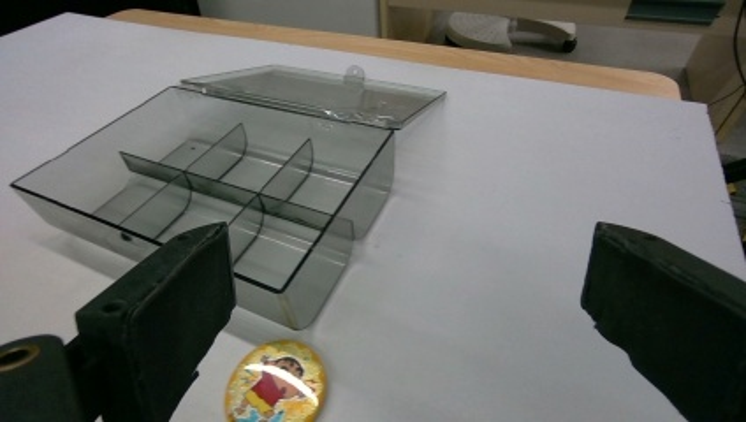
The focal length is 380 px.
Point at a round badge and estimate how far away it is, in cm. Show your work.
Position in the image: (275, 391)
Endpoints: (229, 381), (324, 381)
Size in pixels = 324 - 229 = 95 px
Real size ≈ 4.3 cm
Depth = focal length × real size / size in pixels = 380 × 4.3 / 95 = 17.2 cm
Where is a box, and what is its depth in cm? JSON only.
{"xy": [255, 148], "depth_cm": 29.0}
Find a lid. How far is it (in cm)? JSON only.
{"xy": [349, 99], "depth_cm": 33.4}
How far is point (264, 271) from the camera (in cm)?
21.2
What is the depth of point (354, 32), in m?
1.500
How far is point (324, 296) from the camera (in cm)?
19.5
